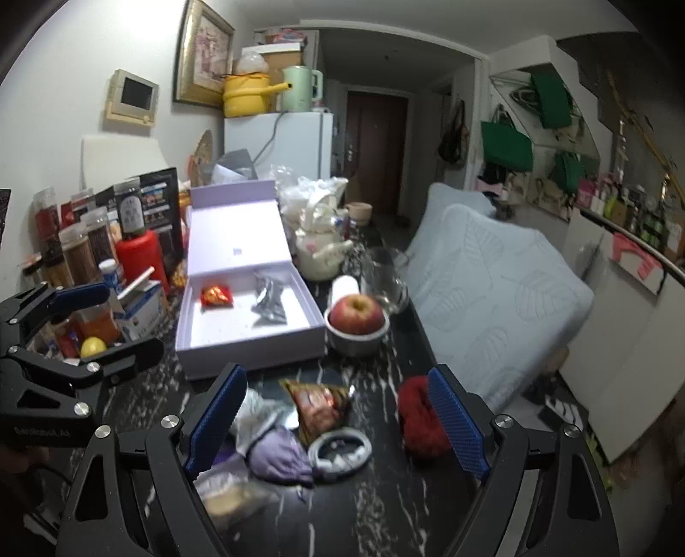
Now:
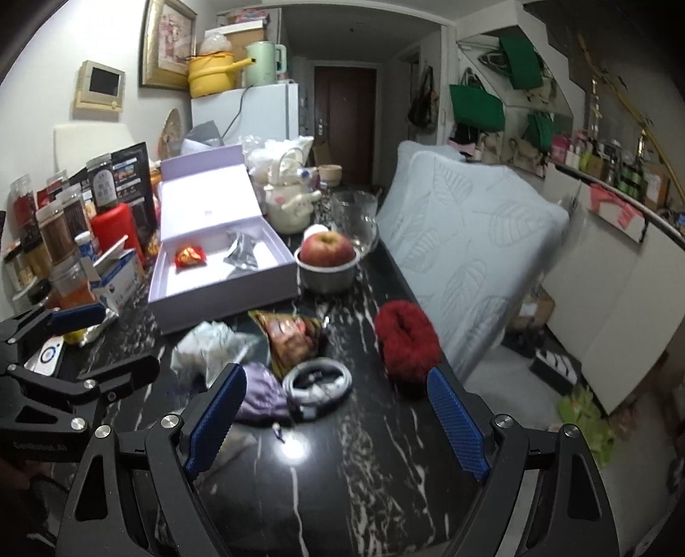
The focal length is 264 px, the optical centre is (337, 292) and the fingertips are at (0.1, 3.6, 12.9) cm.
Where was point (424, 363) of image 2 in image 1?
[440, 443]
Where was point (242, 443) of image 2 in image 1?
[266, 500]
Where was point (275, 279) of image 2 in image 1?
[303, 340]
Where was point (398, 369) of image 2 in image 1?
[416, 446]
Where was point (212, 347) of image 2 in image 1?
[243, 414]
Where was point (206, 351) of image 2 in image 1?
[238, 418]
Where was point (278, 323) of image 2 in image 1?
[308, 394]
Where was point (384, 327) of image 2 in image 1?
[407, 405]
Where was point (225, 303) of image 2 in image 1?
[252, 357]
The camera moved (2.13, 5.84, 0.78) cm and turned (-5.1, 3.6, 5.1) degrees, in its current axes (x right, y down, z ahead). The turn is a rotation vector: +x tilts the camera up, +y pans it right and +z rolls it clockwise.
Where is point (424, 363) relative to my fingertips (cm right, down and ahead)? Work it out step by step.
Same point in image 1: (440, 443)
Lens distortion: too large to triangulate
Depth ≈ 24.5 cm
Right of the camera ≈ 8.6 cm
Down from the camera ≈ 7.1 cm
From the fingertips = (right, down, depth) − fingertips = (8.6, 7.1, 24.5) − (0.1, 3.6, 12.9) = (8.5, 3.5, 11.6) cm
Would closing now pinch that exact spot? no
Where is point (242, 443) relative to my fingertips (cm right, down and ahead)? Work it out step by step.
Same point in image 1: (266, 500)
Lens distortion: too large to triangulate
Depth ≈ 21.0 cm
Right of the camera ≈ -9.0 cm
Down from the camera ≈ 14.3 cm
From the fingertips = (right, down, depth) − fingertips = (-9.0, 14.3, 21.0) − (0.1, 3.6, 12.9) = (-9.1, 10.7, 8.1) cm
Would closing now pinch that exact spot? no
